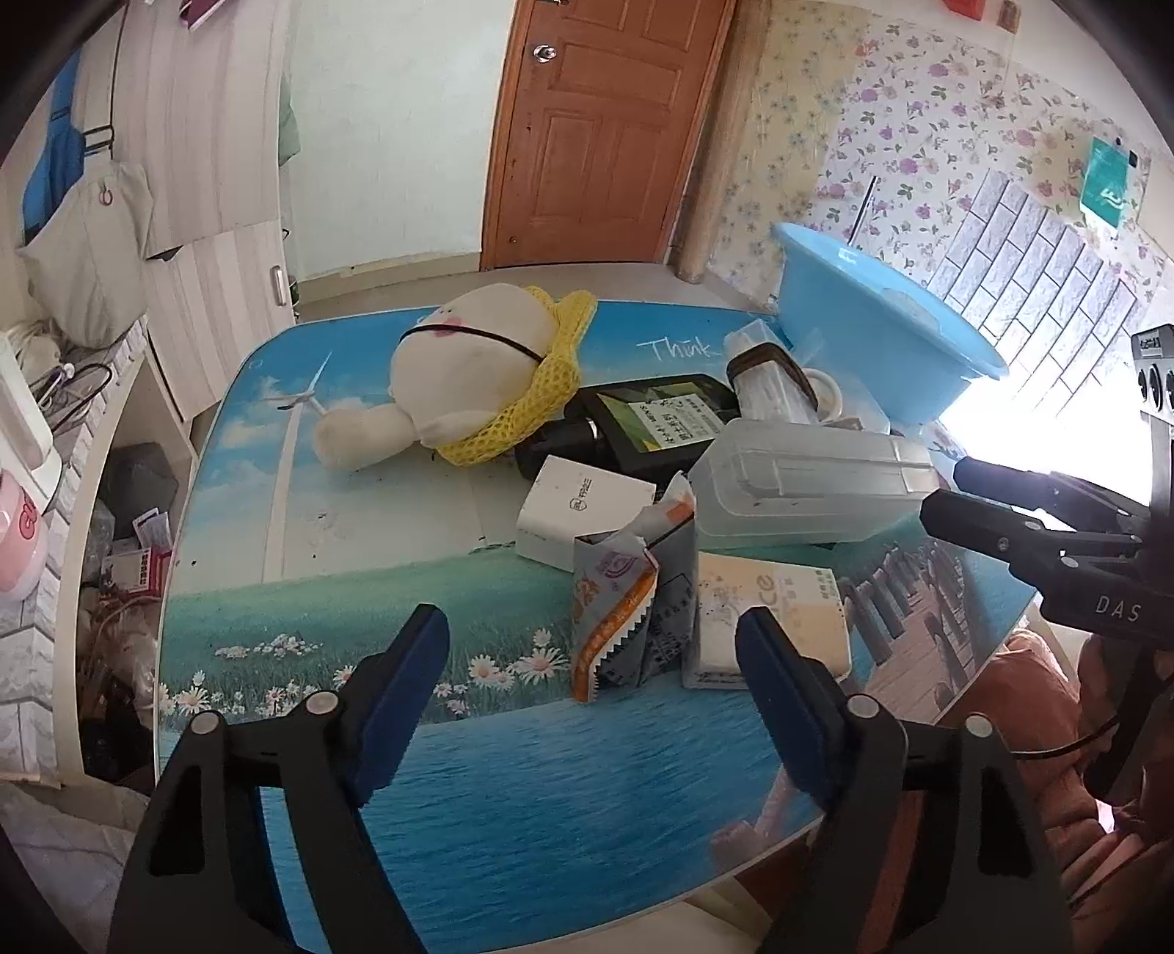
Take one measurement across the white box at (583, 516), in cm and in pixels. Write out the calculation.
True span ≈ 4.0 cm
Opposite edges: (568, 570), (597, 468)
Apparent span = √((597 − 568)² + (570 − 468)²) = 106 px
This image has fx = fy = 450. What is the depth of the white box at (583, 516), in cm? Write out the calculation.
Depth = focal length × true span ÷ apparent span = 450 × 4.0 ÷ 106 = 17.0 cm
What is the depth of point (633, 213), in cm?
164.0
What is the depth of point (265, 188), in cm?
47.0
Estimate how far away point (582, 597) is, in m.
0.13
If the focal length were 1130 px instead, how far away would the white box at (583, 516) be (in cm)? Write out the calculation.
Depth = focal length × true span ÷ apparent span = 1130 × 4.0 ÷ 106 = 42.6 cm
